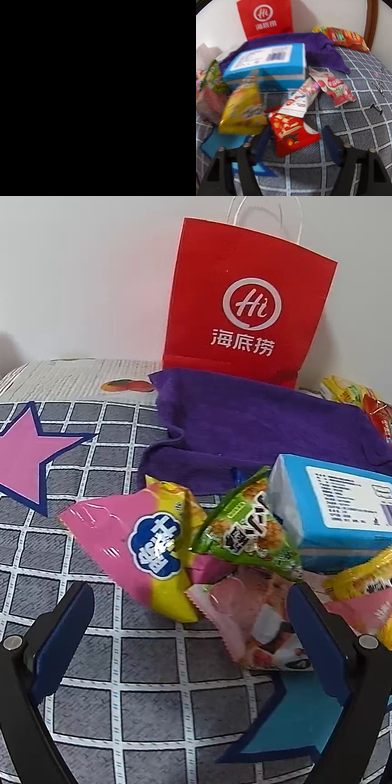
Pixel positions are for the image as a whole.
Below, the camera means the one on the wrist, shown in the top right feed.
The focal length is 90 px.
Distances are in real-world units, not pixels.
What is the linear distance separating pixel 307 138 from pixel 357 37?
1.385 ft

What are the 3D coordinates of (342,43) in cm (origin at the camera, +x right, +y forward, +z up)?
(17.7, 26.9, 20.5)

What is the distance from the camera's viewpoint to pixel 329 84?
0.138m

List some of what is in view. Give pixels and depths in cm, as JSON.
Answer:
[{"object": "orange packet", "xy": [347, 37], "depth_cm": 26.2}, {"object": "yellow packet", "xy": [243, 108], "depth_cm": 9.1}, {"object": "red packet", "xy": [293, 134], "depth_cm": 10.1}]

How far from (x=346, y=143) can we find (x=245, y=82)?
5.29 inches

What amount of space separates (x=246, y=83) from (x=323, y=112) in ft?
0.380

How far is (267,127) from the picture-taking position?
102 millimetres

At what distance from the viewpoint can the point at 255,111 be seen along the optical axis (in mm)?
103

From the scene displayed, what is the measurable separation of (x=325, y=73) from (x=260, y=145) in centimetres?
15.8

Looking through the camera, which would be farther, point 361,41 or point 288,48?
point 361,41

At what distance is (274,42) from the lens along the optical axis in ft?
1.072

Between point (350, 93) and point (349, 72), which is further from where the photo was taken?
point (349, 72)

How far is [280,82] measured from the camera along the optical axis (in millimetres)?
148

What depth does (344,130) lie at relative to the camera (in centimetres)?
11.1

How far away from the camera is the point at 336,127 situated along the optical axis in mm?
117

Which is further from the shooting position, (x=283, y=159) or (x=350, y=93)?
(x=350, y=93)

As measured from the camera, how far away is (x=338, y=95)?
0.417ft

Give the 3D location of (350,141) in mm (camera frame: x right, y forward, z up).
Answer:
(77, 100, -58)
